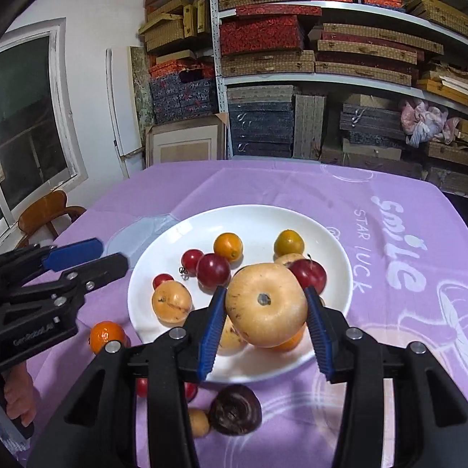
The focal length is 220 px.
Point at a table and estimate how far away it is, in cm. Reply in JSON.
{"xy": [430, 252], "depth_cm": 28.7}
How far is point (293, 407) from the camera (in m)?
0.150
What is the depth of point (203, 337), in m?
0.076
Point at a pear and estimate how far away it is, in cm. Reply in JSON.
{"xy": [266, 304], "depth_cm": 10.5}
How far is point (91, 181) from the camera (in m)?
1.044
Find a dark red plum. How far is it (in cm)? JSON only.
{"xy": [213, 270], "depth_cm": 23.5}
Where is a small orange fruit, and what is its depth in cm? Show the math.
Pixel: (228, 247)
Edges: (216, 238), (242, 254)
Size in the image = √((242 - 216)² + (254 - 238)²) = 31 px
Real size ≈ 3.7 cm
Distance = focal length · real size / size in the image = 220 · 3.7 / 31 = 26.3 cm
